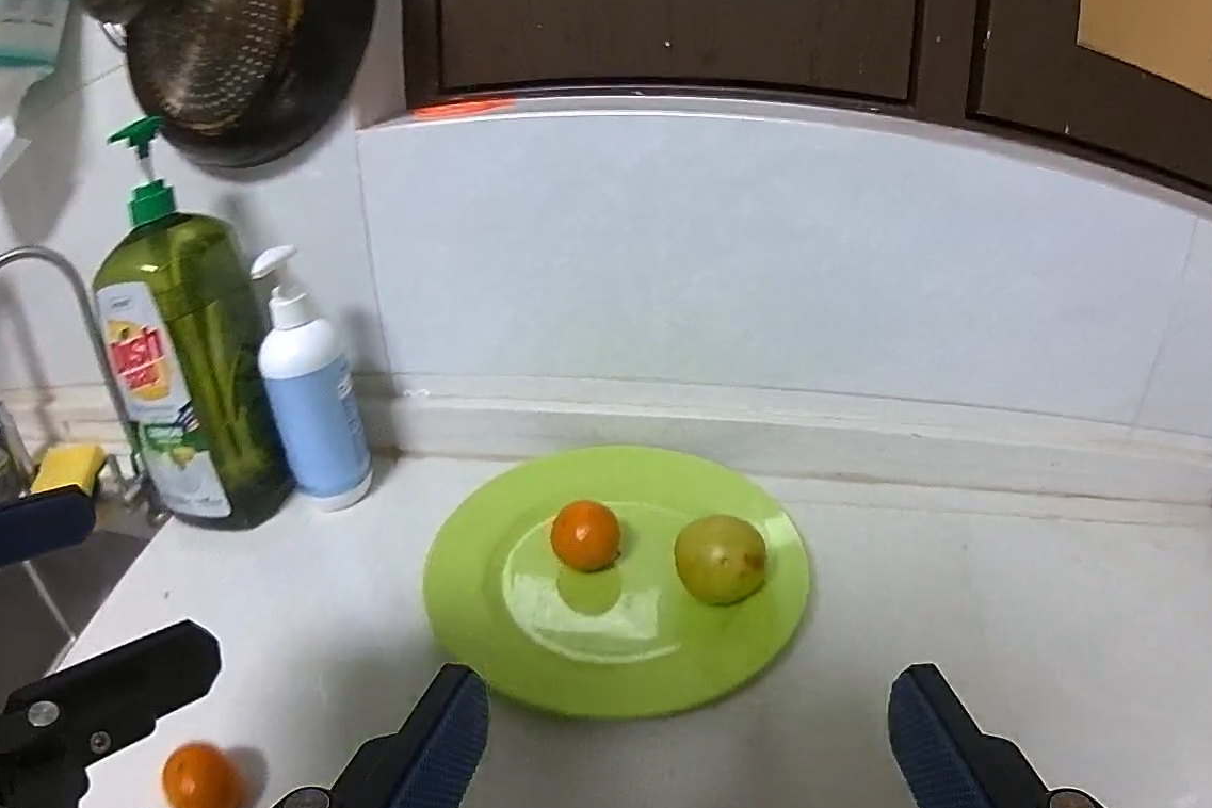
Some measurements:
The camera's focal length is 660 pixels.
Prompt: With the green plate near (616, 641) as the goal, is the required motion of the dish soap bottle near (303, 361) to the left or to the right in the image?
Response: right

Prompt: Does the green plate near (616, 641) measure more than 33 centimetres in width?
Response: no

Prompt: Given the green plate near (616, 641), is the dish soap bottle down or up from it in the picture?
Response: up

